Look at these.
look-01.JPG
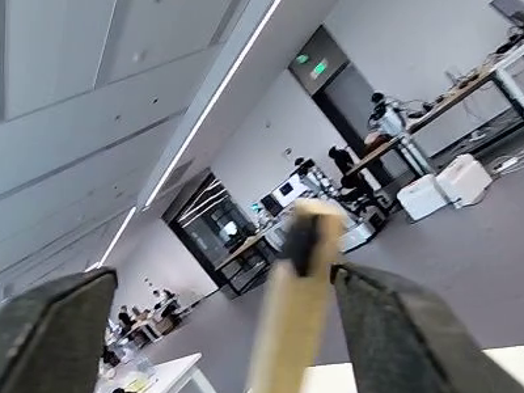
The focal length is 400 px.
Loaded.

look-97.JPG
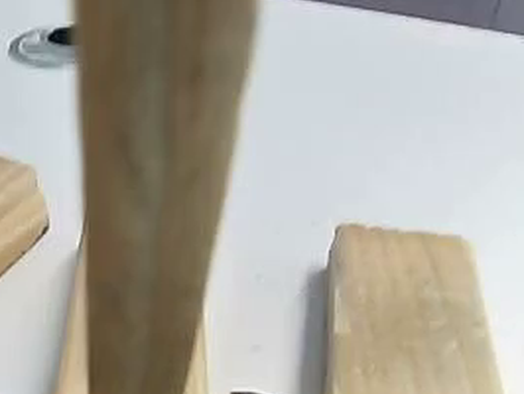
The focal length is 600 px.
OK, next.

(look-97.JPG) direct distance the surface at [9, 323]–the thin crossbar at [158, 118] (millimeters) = 134
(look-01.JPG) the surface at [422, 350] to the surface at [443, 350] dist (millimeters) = 3
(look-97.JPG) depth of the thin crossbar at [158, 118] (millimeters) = 56
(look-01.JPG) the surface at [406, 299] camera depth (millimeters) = 72
